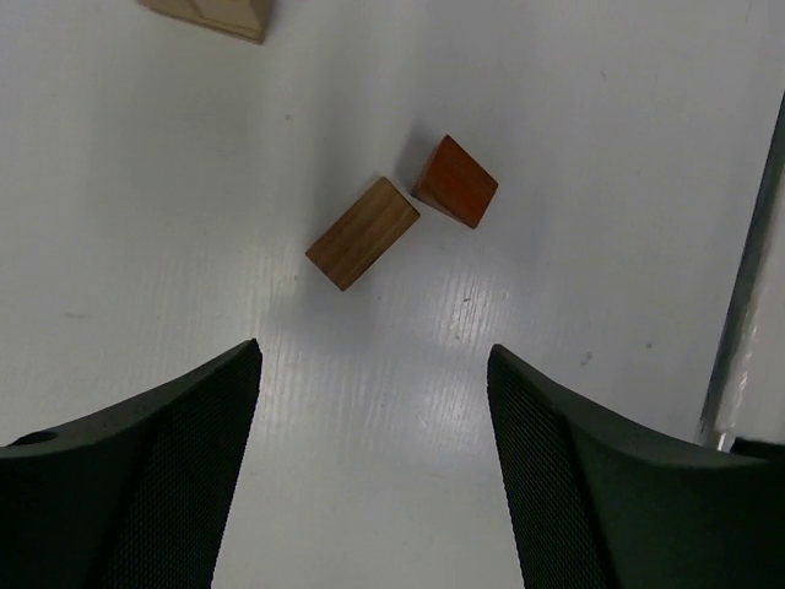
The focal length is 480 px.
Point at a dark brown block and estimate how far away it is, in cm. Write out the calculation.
Location: (380, 217)
Opposite edges: (324, 273), (401, 195)
Size in the image = √((401 - 324)² + (273 - 195)²) = 110 px
Real size ≈ 5.7 cm
Depth = focal length · real size / size in the image = 480 · 5.7 / 110 = 24.9 cm
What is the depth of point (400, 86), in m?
0.257
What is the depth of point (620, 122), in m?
0.270
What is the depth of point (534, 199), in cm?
27.2
